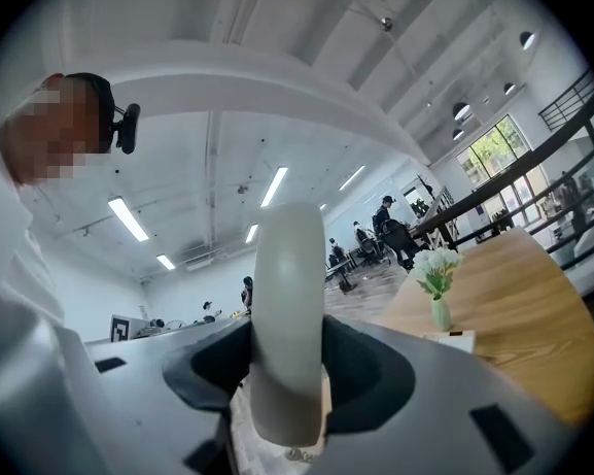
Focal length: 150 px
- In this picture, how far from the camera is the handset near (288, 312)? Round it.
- 8 centimetres.
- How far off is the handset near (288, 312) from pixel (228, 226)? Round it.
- 529 centimetres.
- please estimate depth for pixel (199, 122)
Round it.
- 165 centimetres.
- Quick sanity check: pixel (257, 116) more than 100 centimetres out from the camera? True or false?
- True.
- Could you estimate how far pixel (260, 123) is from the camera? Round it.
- 240 centimetres.
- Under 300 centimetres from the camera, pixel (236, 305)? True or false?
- False.
